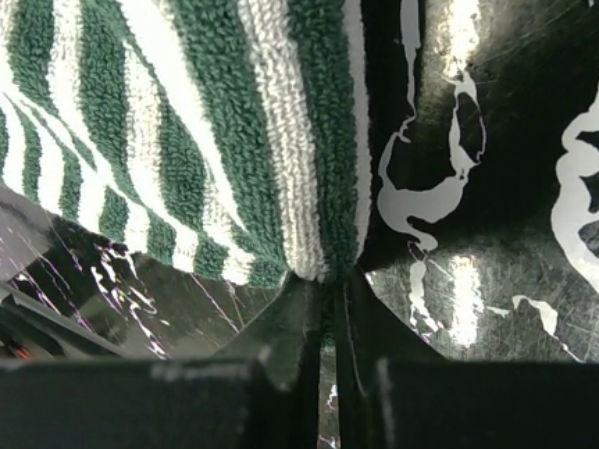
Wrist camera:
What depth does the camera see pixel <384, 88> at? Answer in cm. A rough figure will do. Maybe 11 centimeters.
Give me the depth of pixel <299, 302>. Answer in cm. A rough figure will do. Estimated at 10 centimeters.
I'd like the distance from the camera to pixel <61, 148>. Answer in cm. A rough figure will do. 18 centimeters or so.
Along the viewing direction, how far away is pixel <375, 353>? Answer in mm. Its depth is about 80 millimeters.
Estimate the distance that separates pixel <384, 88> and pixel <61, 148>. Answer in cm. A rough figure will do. My estimate is 12 centimeters.
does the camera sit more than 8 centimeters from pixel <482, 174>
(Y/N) Y
